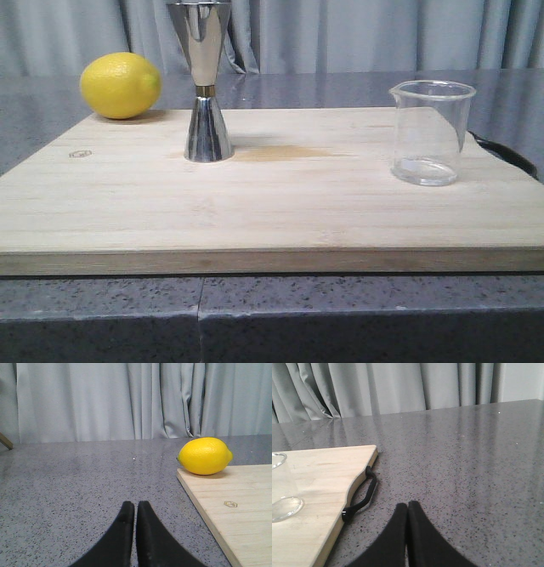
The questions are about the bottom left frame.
**Question:** how wide would u say the lemon located at 205,456 is
A) 1.3 inches B) 2.9 inches C) 1.9 inches D) 4.4 inches
**Answer:** B

**Question:** Checking: how far is the lemon located at 205,456 from my camera right now?
A) 13.6 inches B) 6.3 inches
**Answer:** A

